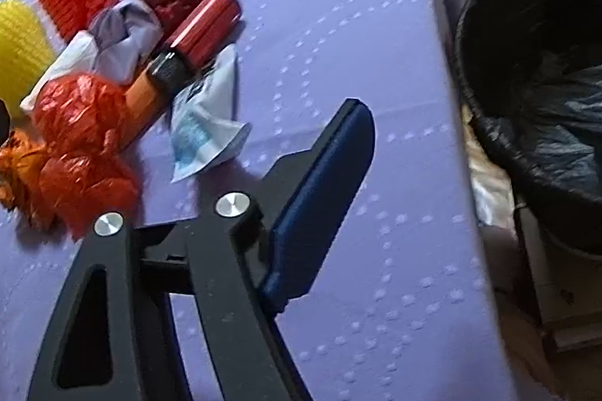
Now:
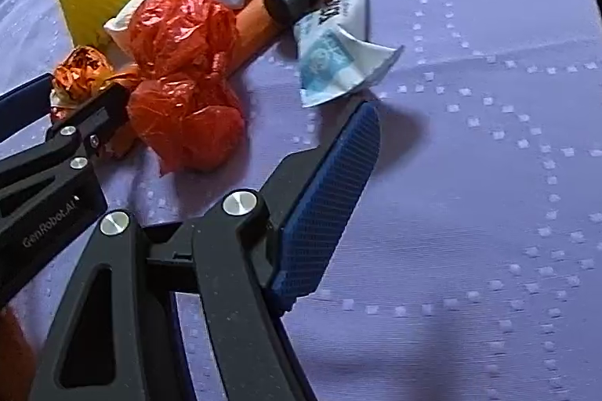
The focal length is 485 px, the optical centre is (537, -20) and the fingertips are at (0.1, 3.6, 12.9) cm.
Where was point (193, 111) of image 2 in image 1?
[91, 184]
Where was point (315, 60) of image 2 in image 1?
[182, 137]
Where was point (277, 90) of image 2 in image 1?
[163, 160]
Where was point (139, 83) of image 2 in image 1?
[47, 160]
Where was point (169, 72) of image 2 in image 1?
[68, 150]
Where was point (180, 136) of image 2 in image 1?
[84, 207]
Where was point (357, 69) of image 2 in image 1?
[214, 144]
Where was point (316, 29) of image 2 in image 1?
[184, 106]
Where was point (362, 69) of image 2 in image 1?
[219, 144]
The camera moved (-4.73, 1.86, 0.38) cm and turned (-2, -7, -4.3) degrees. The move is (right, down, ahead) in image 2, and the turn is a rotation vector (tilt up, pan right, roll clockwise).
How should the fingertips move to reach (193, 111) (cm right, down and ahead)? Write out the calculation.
Match in image 1: (91, 184)
Lens distortion: too large to triangulate
Estimated depth ≈ 14.4 cm
Right of the camera ≈ -13.0 cm
Down from the camera ≈ 4.9 cm
From the fingertips = (right, down, depth) − fingertips = (-13.0, 4.9, 14.4) − (0.1, 3.6, 12.9) = (-13.1, 1.3, 1.5) cm
Between the fingers? no
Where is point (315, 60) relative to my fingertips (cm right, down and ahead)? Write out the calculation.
Match in image 1: (182, 137)
Lens distortion: too large to triangulate
Estimated depth ≈ 16.8 cm
Right of the camera ≈ -8.4 cm
Down from the camera ≈ 3.0 cm
From the fingertips = (right, down, depth) − fingertips = (-8.4, 3.0, 16.8) − (0.1, 3.6, 12.9) = (-8.5, -0.6, 3.9) cm
Between the fingers? no
